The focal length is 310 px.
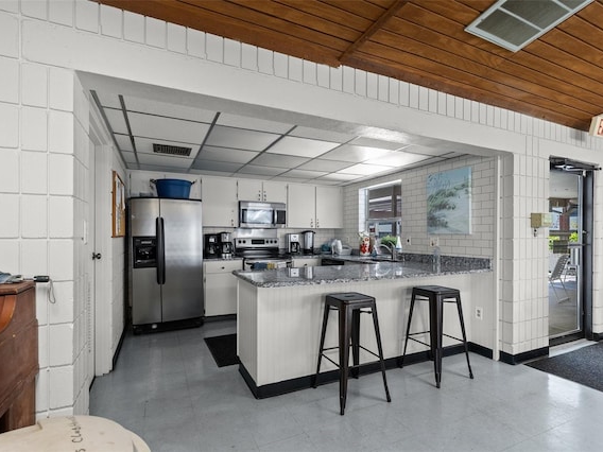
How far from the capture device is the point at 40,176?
1.42 m

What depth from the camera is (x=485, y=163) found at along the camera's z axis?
3.39m

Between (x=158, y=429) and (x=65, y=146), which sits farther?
(x=158, y=429)

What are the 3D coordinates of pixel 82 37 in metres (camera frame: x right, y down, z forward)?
(-1.05, -0.91, 1.51)

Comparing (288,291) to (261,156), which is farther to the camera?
(261,156)

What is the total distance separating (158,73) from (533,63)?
7.95 feet

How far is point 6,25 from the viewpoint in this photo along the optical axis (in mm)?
1367

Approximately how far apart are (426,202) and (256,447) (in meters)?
3.45

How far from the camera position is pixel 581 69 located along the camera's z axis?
2245mm

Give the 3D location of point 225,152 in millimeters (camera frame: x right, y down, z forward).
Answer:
(-879, -855, 3633)

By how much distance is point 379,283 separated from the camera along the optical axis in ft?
9.73

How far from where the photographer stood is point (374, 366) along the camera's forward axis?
296 centimetres

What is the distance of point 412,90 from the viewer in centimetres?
243

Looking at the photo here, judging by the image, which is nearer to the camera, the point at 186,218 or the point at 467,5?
the point at 467,5

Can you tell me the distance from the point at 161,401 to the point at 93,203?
173 centimetres

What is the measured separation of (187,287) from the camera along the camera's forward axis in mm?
4247

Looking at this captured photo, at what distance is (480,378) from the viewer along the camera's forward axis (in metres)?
2.79

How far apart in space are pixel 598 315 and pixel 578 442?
2.63 metres

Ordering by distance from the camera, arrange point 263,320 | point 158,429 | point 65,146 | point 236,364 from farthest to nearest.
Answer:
1. point 236,364
2. point 263,320
3. point 158,429
4. point 65,146

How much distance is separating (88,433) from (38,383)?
93cm

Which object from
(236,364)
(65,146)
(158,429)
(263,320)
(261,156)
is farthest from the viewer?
(261,156)

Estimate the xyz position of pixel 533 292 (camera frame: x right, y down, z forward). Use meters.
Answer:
(2.38, 0.68, 3.21)

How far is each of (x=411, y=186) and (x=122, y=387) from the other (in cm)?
407
